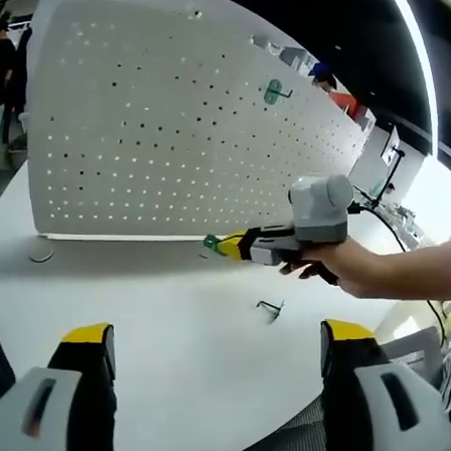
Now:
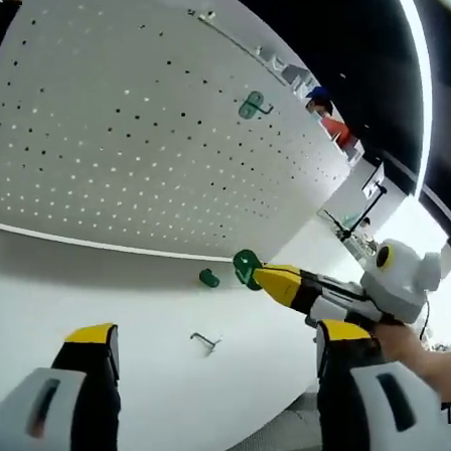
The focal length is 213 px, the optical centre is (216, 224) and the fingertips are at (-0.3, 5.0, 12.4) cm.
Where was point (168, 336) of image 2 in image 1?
[231, 308]
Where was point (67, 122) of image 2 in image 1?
[103, 128]
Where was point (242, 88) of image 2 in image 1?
[262, 78]
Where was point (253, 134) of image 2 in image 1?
[278, 117]
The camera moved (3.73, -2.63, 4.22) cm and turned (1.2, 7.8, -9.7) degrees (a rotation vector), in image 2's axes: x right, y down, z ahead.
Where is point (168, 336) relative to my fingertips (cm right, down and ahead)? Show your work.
Same point in image 1: (231, 308)
Lens distortion: too large to triangulate
Depth by eye ≈ 28.6 cm
Right of the camera ≈ -7.3 cm
Down from the camera ≈ 17.0 cm
From the fingertips = (right, down, depth) - fingertips = (-7.3, 17.0, 28.6) - (-0.3, 5.0, 12.4) = (-7.0, 12.0, 16.2) cm
Would closing now pinch that exact spot? no
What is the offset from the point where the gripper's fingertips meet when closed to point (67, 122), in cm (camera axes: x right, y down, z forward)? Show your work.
Same point in image 1: (103, 128)
Lens distortion: too large to triangulate
Depth by eye ≈ 18.3 cm
Right of the camera ≈ -17.4 cm
Down from the camera ≈ -12.0 cm
From the fingertips = (right, down, depth) - fingertips = (-17.4, -12.0, 18.3) - (-0.3, 5.0, 12.4) = (-17.1, -17.0, 5.9) cm
Would closing now pinch that exact spot? no
